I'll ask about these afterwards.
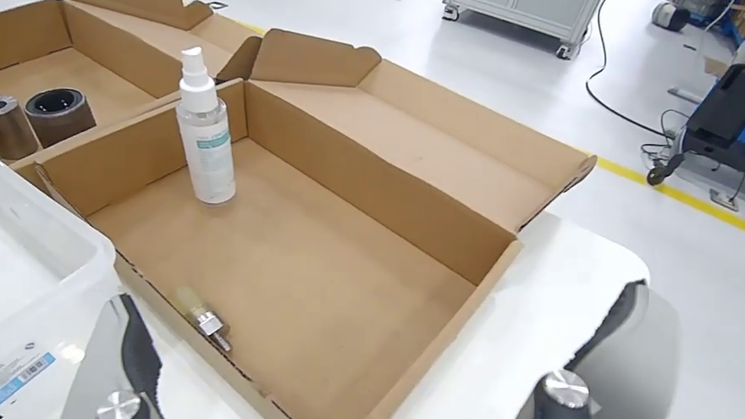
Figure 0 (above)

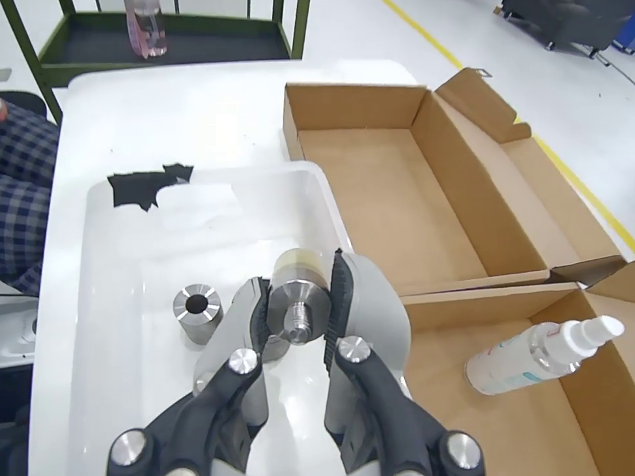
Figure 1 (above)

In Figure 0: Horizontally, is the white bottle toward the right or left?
Left
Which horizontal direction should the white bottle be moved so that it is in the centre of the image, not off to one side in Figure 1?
Left
